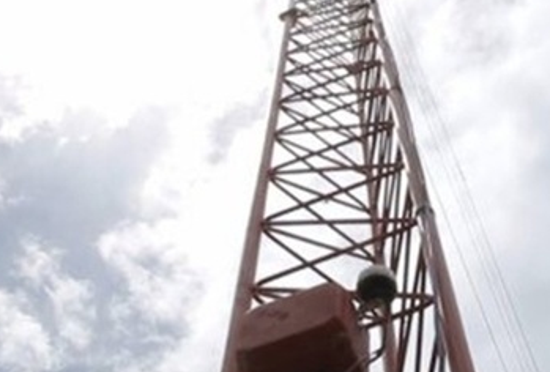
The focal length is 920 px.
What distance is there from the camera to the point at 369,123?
1427 centimetres

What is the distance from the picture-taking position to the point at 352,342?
23.8 feet

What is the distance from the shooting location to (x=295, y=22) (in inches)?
728

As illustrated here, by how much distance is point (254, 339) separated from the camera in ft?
24.0

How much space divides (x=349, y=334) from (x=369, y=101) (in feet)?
26.7

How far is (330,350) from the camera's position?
7.26 meters

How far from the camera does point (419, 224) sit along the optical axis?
31.2 feet

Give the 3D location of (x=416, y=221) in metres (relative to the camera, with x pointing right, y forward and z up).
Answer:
(1.53, 9.90, -0.39)

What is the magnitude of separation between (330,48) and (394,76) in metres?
3.18

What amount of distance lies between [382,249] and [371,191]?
2199 mm

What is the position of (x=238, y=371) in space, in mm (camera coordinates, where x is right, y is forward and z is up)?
(-280, 7520, -1471)

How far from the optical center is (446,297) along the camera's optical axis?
26.8ft

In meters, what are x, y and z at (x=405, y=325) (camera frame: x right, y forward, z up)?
(1.31, 9.25, -1.40)

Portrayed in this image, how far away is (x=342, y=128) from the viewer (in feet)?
47.1

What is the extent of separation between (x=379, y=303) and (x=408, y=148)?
13.6 ft

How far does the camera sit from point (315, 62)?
54.4 ft

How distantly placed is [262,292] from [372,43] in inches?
311
